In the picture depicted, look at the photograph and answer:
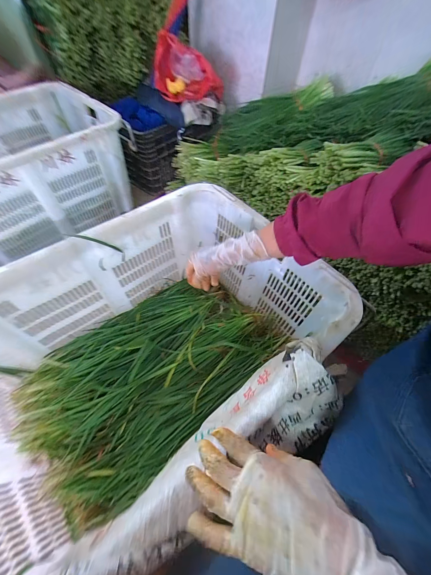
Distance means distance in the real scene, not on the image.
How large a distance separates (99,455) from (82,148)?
0.816 metres

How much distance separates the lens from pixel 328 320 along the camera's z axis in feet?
1.585

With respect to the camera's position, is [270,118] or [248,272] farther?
[270,118]

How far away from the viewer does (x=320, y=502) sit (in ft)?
0.588

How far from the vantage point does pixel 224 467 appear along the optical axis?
21.2cm

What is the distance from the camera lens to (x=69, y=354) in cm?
58.9

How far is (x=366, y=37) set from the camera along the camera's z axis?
0.727m

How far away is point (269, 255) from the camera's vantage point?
0.398m

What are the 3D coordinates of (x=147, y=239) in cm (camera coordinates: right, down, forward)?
(-16.8, -11.9, 58.3)

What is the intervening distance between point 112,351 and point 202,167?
66.6 cm

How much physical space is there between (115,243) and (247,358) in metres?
0.415

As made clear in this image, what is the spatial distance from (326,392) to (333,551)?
18.3 cm

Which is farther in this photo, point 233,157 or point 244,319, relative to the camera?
point 233,157

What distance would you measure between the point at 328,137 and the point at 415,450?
77.2cm

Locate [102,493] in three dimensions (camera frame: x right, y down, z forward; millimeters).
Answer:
(-214, 388, 444)

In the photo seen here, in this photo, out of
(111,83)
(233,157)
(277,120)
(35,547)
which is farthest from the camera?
(111,83)

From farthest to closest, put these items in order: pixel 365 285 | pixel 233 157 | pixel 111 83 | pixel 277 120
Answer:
pixel 111 83
pixel 277 120
pixel 233 157
pixel 365 285

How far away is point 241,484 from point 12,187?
871 millimetres

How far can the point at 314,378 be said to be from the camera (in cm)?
32.2

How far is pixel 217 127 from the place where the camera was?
1029 mm

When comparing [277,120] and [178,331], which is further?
[277,120]

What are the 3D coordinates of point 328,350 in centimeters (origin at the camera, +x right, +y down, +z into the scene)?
(16.9, 9.4, 35.1)

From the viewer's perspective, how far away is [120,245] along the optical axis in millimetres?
533
